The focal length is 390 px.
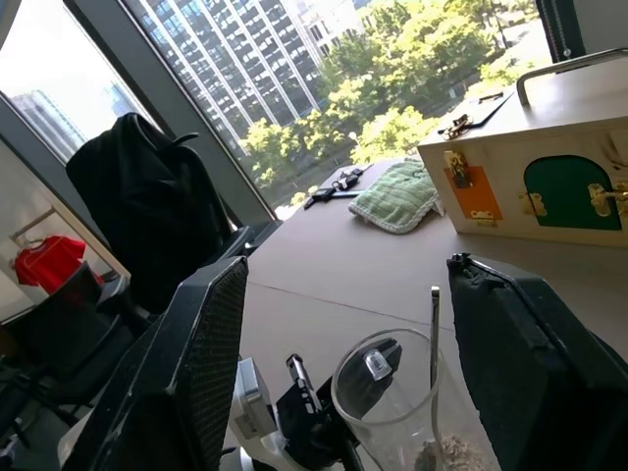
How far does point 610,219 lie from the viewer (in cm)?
32.8

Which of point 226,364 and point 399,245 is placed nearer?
point 226,364

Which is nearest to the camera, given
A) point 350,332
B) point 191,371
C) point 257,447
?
point 191,371

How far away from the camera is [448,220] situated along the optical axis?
0.519 metres

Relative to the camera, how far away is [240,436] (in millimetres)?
234

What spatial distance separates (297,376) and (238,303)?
0.207m

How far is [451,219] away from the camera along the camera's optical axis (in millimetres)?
477

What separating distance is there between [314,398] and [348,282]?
0.291 meters

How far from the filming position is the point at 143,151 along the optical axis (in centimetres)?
97.1

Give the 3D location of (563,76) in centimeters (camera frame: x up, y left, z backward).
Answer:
(16.0, -25.2, -37.8)

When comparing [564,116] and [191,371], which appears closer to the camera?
[191,371]

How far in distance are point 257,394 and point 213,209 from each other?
83.7 cm

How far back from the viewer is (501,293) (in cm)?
7.3

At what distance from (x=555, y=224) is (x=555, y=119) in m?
0.102

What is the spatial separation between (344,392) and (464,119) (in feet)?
1.048

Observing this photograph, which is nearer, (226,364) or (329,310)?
(226,364)

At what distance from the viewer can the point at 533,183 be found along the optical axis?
1.179ft

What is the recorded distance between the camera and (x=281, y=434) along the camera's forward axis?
25.1cm

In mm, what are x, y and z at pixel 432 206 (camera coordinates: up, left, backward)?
(44, -172, -538)

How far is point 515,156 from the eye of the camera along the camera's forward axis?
14.02 inches

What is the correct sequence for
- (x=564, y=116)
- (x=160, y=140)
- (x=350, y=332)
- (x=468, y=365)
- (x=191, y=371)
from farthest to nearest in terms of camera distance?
1. (x=160, y=140)
2. (x=350, y=332)
3. (x=564, y=116)
4. (x=468, y=365)
5. (x=191, y=371)

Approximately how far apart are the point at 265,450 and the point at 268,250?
553 mm

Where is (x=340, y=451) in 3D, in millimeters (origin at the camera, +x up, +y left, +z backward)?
(-137, -21, -248)
